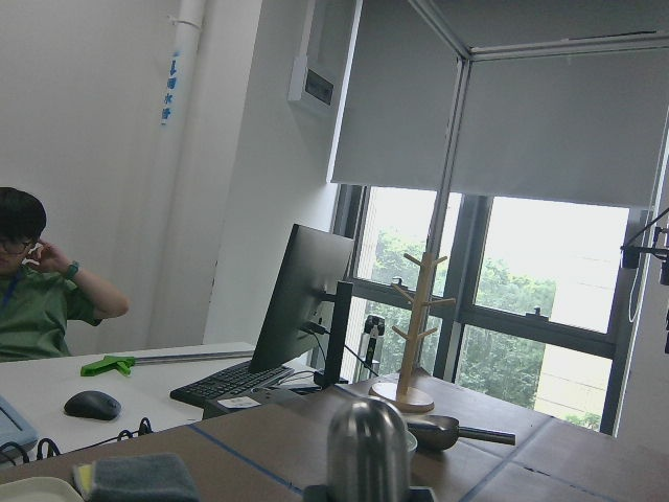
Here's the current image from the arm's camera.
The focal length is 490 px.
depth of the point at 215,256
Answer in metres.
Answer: Roughly 2.426 m.
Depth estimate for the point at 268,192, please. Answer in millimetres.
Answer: Roughly 2671 mm.
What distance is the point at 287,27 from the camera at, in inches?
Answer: Roughly 102.1 in.
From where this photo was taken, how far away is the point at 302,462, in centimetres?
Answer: Roughly 71.9 cm.
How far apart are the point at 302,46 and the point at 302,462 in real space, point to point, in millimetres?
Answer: Roughly 2467 mm.
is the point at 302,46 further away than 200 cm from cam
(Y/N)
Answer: Y.
